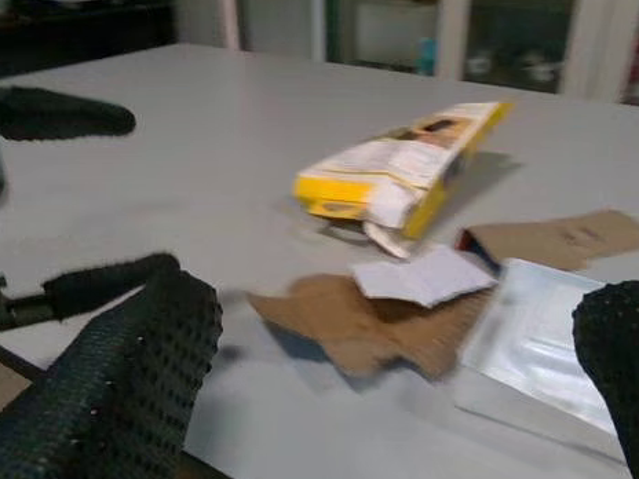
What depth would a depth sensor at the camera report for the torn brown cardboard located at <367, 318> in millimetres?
302 millimetres
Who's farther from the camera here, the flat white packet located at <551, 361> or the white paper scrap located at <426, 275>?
the white paper scrap
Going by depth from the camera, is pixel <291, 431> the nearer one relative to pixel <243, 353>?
yes
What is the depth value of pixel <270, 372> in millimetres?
283 millimetres
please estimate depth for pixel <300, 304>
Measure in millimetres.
308 millimetres
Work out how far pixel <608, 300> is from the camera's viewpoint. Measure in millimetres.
86 millimetres
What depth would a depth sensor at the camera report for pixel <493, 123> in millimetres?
460 millimetres
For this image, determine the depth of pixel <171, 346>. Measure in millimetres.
80 millimetres
